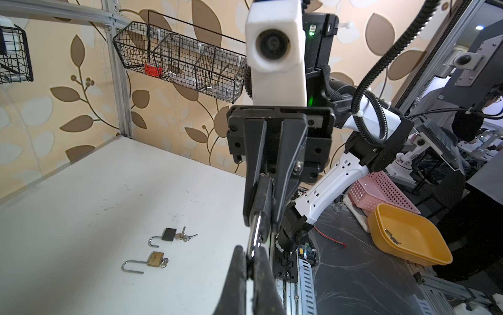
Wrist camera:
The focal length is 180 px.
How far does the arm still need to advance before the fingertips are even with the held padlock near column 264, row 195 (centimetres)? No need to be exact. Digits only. 3
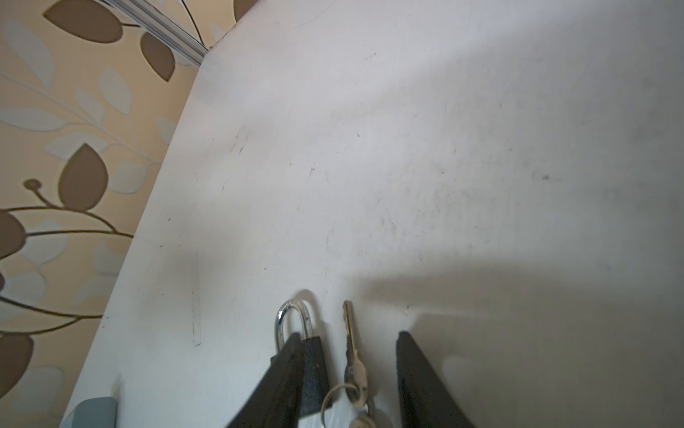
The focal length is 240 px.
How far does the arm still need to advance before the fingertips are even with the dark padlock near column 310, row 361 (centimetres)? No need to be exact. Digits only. 1
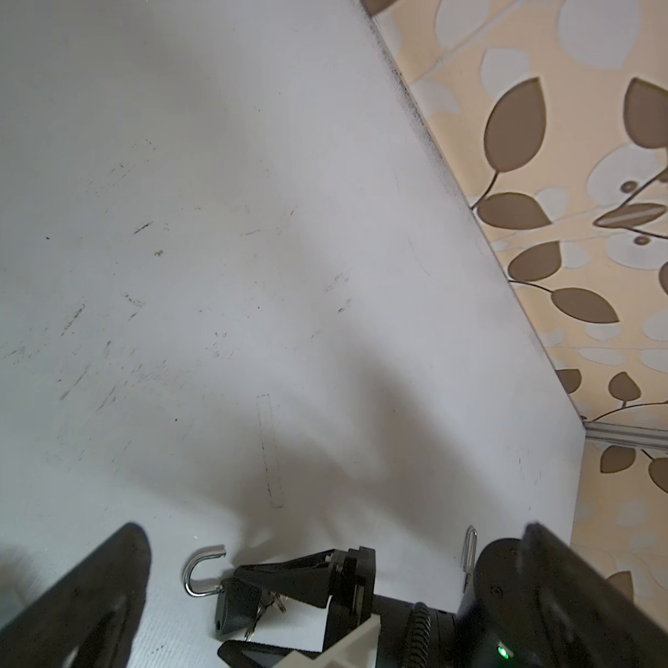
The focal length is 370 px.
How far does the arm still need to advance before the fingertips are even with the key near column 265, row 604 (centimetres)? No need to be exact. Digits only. 11
